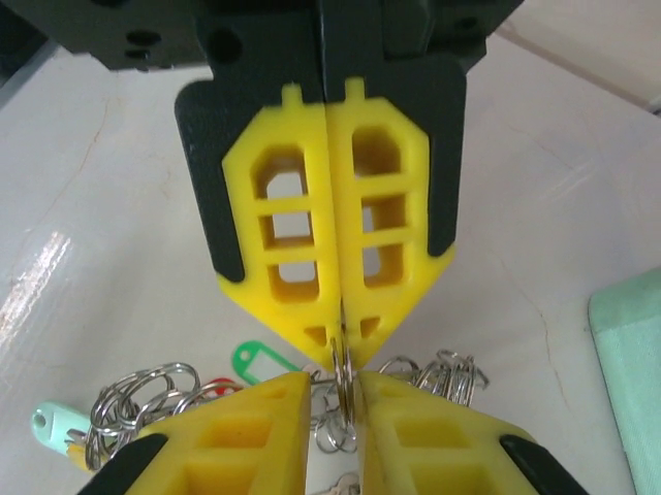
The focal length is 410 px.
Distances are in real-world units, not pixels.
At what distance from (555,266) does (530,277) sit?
37mm

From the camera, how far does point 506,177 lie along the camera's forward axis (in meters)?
0.395

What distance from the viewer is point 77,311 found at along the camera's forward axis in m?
0.211

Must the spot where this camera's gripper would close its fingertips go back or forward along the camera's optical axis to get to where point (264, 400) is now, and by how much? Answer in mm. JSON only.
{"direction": "back", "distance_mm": 18}

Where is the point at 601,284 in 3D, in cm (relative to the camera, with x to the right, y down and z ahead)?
(25.3, 3.4, 37.2)

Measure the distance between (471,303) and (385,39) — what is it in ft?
0.874

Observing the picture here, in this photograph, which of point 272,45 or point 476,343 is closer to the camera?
point 272,45

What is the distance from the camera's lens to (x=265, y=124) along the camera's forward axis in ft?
0.242

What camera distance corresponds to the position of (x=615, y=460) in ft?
0.937

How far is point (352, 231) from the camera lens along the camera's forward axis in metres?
0.083

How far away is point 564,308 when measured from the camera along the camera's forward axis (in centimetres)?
33.9

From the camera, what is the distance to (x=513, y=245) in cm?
35.3

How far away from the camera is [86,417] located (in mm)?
180

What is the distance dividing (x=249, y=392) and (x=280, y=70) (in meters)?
0.061

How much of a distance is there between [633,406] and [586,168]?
0.276 meters

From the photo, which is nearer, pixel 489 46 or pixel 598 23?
pixel 489 46

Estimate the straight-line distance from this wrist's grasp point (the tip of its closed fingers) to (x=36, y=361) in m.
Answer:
0.176

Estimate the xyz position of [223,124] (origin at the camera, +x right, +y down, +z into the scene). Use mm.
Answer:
(-19, -22, 73)

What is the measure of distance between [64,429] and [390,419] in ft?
0.568

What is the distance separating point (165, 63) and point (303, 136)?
4.0 centimetres

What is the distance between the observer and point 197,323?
23.0 centimetres

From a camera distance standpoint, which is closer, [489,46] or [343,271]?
[343,271]

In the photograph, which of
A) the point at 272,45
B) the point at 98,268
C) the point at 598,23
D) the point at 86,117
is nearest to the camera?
the point at 272,45

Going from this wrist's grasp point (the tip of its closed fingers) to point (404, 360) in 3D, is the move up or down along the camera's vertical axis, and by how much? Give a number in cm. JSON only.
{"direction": "down", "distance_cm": 3.9}

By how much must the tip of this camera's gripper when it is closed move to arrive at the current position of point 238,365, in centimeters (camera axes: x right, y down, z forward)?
(-5.2, 3.3, 13.3)

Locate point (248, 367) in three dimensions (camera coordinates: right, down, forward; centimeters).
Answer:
(-4.5, 6.8, 22.8)

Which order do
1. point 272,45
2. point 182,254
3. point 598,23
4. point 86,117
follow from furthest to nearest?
point 598,23
point 86,117
point 182,254
point 272,45
